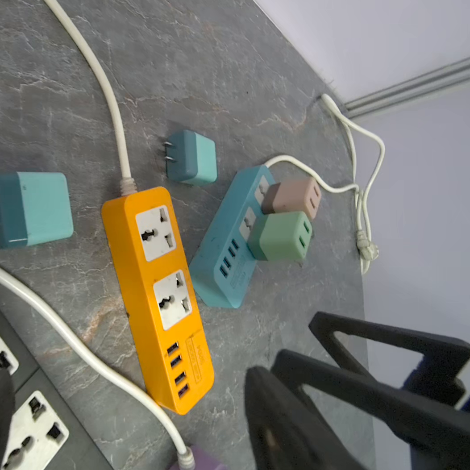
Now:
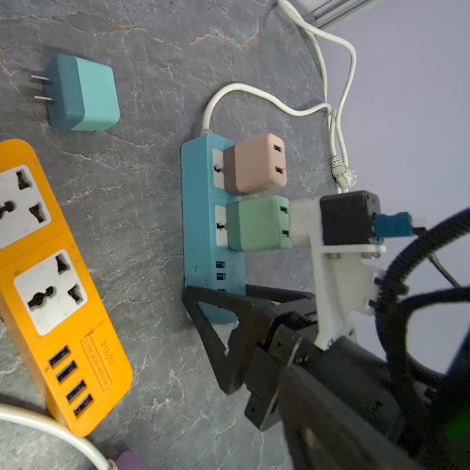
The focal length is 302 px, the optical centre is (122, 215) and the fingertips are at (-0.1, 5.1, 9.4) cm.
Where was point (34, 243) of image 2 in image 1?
[165, 261]
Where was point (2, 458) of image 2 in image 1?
[117, 421]
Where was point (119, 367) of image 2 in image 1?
[207, 368]
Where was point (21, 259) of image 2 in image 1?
[157, 271]
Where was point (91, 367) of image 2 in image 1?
[190, 363]
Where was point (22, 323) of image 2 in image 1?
[155, 317]
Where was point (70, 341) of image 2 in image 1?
[179, 339]
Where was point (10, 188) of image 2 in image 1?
[156, 220]
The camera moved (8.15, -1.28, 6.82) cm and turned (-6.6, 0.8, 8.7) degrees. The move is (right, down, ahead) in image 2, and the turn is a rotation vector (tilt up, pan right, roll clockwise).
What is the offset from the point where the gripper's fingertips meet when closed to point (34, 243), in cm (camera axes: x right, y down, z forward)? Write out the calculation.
Match in image 1: (165, 261)
Lens distortion: small
With the camera's turn undone = (165, 261) rotated by (6.6, -0.8, -8.7) degrees = (164, 219)
Parallax in x = 164 - 34 = 130 px
Pixels from centre = 164 - 122 = 42 px
Depth = (focal length × move right - pixels from centre × move ahead) / parallax = (302 × 8.15 - 42 × 6.82) / 130 = (2461.3 - 286.44) / 130 = 2174.86 / 130 = 16.7 cm
Right of the camera ≈ -4.9 cm
Down from the camera ≈ 1.4 cm
From the fingertips = (right, down, depth) - fingertips = (-4.9, 1.4, 16.7) - (-0.1, 5.1, 9.4) = (-4.8, -3.7, 7.3) cm
If I closed now, would that point be between the fingertips? no
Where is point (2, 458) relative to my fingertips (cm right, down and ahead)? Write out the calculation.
Match in image 1: (117, 421)
Lens distortion: small
With the camera's turn undone = (117, 421) rotated by (6.6, -0.8, -8.7) degrees = (140, 372)
Parallax in x = 140 - 2 = 138 px
Pixels from centre = 140 - 122 = 18 px
Depth = (focal length × move right - pixels from centre × move ahead) / parallax = (302 × 8.15 - 18 × 6.82) / 138 = (2461.3 - 122.76) / 138 = 2338.54 / 138 = 16.9 cm
Right of the camera ≈ -6.9 cm
Down from the camera ≈ 12.7 cm
From the fingertips = (right, down, depth) - fingertips = (-6.9, 12.7, 16.9) - (-0.1, 5.1, 9.4) = (-6.8, 7.6, 7.5) cm
If I closed now, would that point be between the fingertips? no
